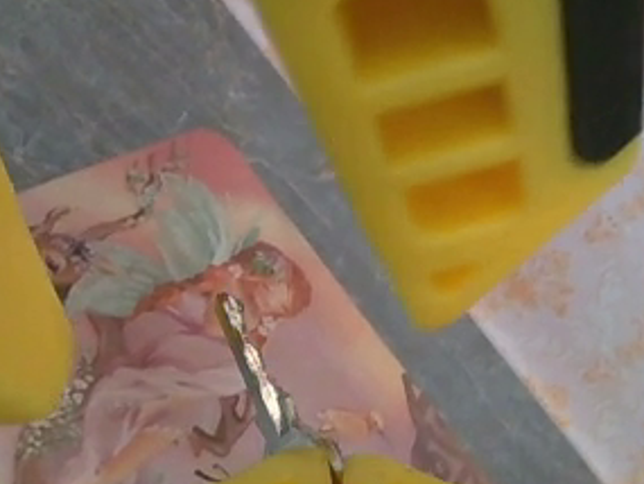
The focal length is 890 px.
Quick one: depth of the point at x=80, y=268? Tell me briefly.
The depth of the point at x=80, y=268 is 29.7 centimeters.
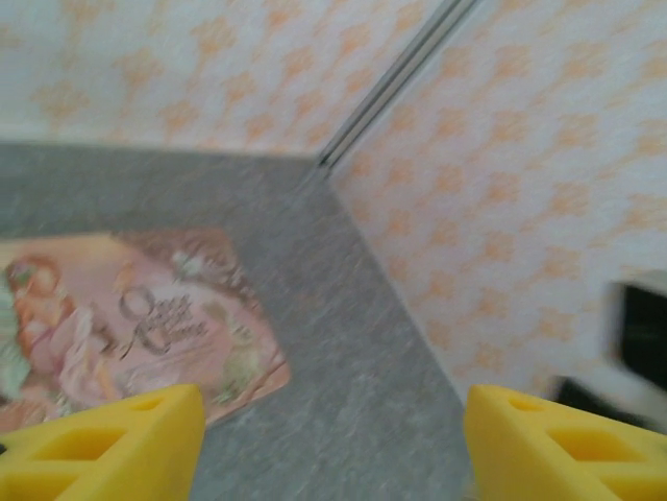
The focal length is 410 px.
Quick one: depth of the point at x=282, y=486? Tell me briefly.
The depth of the point at x=282, y=486 is 40.2 centimeters.
